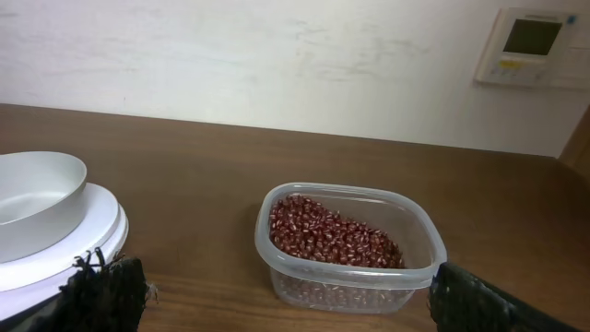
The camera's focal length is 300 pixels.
Should the hand be moved left or right to match up with the container at pixel 316,285? -> right
How far to go forward till I'm level with the container at pixel 316,285, in cm? -> roughly 11.0 cm
